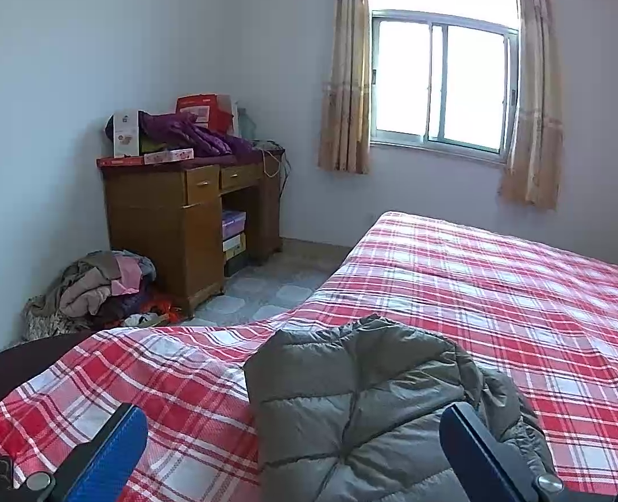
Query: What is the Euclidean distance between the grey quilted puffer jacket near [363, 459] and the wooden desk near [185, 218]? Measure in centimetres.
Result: That's roughly 152.1 centimetres.
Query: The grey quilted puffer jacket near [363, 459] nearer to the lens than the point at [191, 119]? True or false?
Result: true
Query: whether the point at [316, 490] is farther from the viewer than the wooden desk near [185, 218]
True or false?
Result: false
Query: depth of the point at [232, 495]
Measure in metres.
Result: Estimated at 0.267 metres.
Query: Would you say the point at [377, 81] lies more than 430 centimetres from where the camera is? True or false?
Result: false
